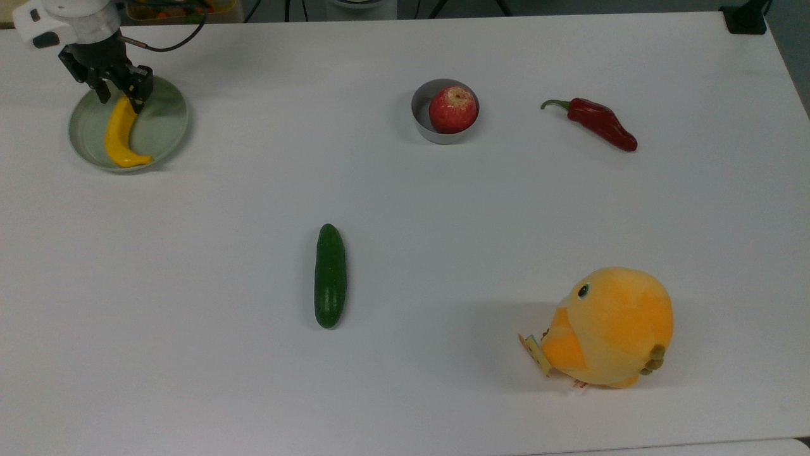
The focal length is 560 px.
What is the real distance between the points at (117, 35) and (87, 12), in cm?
7.8
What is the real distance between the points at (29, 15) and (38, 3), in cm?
2.1
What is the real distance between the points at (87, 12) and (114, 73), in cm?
13.8
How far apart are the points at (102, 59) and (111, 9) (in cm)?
8.5
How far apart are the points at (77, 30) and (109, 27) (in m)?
0.040
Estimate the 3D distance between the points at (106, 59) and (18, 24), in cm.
11.1
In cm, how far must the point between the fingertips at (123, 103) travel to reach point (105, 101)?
2.7
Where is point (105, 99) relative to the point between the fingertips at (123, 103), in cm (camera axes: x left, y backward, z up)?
2.5, 0.9, 0.5
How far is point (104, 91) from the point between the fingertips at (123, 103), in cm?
3.2
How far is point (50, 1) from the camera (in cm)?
72.4
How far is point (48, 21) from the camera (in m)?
0.744
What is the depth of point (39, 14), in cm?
74.9
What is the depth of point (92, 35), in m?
0.771
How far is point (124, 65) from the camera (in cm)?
85.5
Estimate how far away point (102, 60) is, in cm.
82.0
